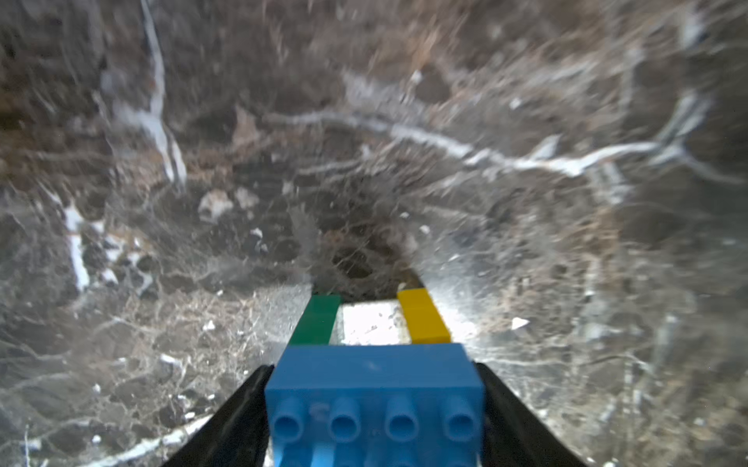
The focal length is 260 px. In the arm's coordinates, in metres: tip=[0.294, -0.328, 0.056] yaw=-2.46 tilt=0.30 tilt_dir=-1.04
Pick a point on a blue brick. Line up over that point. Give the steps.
Blue brick: at (374, 388)
Going straight down, the gripper lands at: (363, 315)
Offset right in the picture ≈ 0.001 m
Offset up in the picture ≈ 0.011 m (measured in the arm's xy plane; from this camera angle, the point appears below the landing spot)
Picture right, in the arm's axes = (cos(yaw), sin(yaw)) = (cos(-2.46), sin(-2.46)) = (-0.777, -0.630)
Picture up, in the arm's axes = (-sin(yaw), cos(yaw)) = (0.630, -0.777)
Move = offset right × picture right + offset up × picture up = 0.001 × (-0.777, -0.630) + 0.011 × (0.630, -0.777) = (0.006, -0.009) m
Goal = tip + move = (0.294, -0.328) + (0.006, -0.009) = (0.300, -0.337) m
Length of the move = √(0.006² + (-0.009)²) = 0.011 m
Lined up before moving (within 0.02 m)? 0.011 < 0.02, so yes
